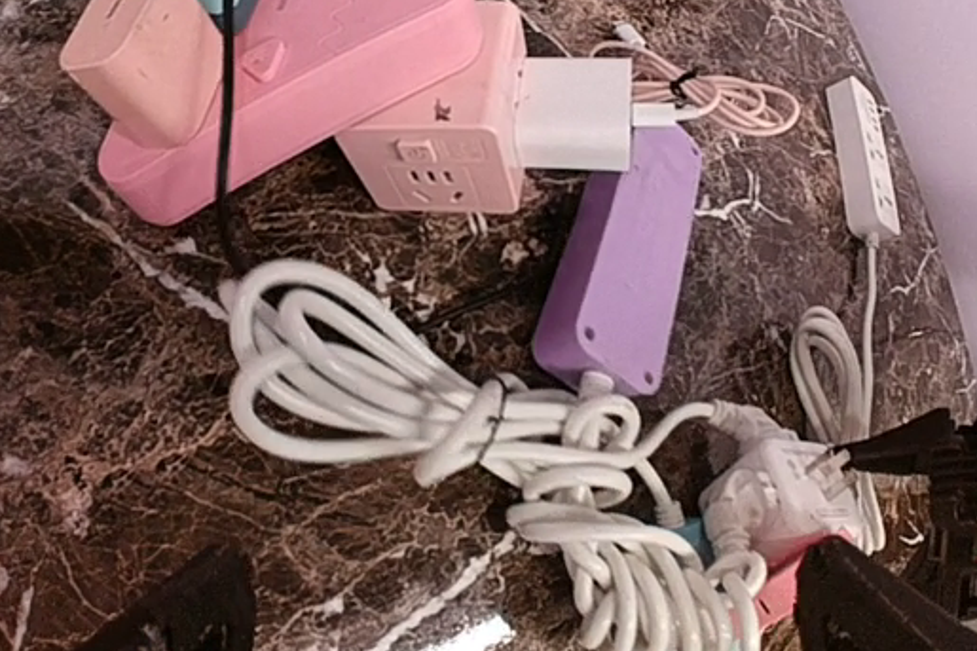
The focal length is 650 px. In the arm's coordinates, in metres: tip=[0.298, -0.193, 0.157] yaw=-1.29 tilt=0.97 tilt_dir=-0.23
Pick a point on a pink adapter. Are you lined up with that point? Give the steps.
Pink adapter: at (365, 18)
Where the gripper would land if lowered vertically: (287, 531)
Gap right in the image ≈ -0.014 m, ignoring height (the point only appears right of the landing spot because of the viewpoint)
Gap up in the image ≈ 0.152 m
Image right, in the arm's axes = (cos(yaw), sin(yaw)) = (cos(-1.29), sin(-1.29)) = (0.277, -0.961)
Image up, in the arm's axes = (-sin(yaw), cos(yaw)) = (0.961, 0.277)
Move = gap right · image right + gap up · image up = -0.014 · (0.277, -0.961) + 0.152 · (0.961, 0.277) = (0.142, 0.056) m
Target = tip + move = (0.298, -0.193) + (0.142, 0.056) = (0.440, -0.137) m
Distance to move = √(0.142² + 0.056²) = 0.153 m
Lined up (within 0.02 m)? 0.153 ≥ 0.02, so no
